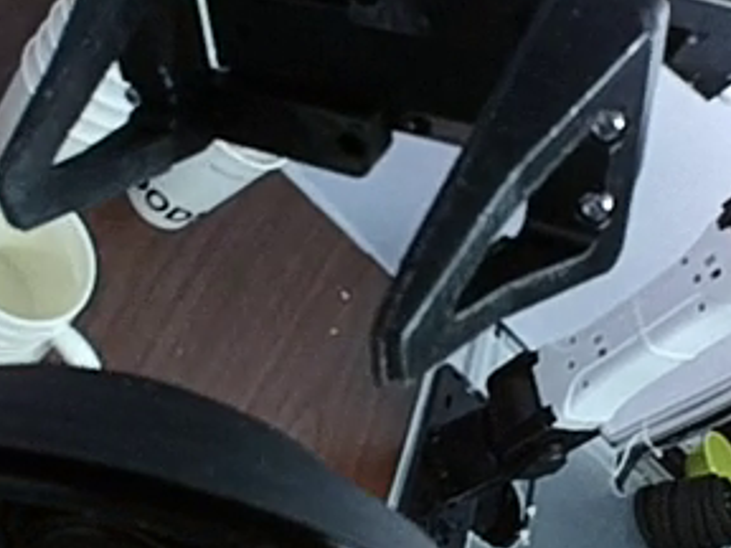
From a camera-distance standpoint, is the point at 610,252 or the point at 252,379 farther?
the point at 252,379

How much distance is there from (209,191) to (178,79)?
381mm

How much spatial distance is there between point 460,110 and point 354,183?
2.062 feet

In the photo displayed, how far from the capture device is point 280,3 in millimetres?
207

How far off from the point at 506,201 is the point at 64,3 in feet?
1.197

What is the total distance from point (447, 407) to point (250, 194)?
0.256m

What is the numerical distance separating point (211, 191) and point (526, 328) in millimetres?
439

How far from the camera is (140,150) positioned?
0.208 m

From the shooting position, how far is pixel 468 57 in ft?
0.615

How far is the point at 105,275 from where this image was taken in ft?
1.871

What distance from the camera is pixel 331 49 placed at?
210 mm

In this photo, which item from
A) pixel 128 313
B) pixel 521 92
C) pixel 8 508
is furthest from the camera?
pixel 128 313

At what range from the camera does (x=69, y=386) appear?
0.066 meters

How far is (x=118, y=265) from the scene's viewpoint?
582 mm

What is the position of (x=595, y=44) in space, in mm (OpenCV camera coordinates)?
(42, -42, 147)

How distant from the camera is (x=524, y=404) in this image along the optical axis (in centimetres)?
62.3

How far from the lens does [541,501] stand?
79.5 cm

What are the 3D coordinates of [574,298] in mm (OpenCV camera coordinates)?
(216, 26, 867)

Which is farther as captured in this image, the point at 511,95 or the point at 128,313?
the point at 128,313

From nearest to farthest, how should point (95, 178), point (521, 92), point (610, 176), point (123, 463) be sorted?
point (123, 463), point (521, 92), point (610, 176), point (95, 178)

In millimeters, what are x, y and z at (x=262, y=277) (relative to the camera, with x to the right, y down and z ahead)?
(-82, 3, 683)

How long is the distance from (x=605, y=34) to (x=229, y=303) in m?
0.520
